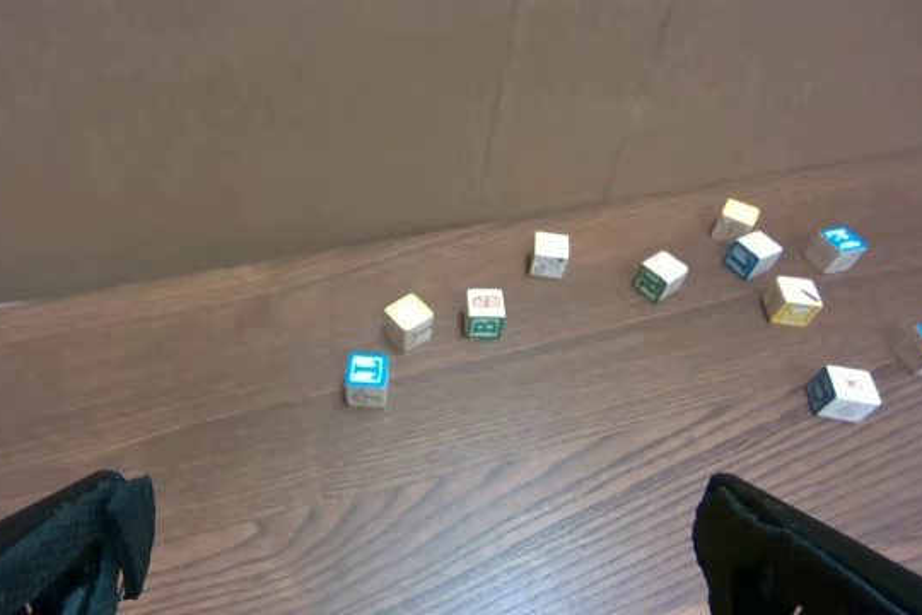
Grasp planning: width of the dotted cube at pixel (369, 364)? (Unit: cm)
roughly 3.2 cm
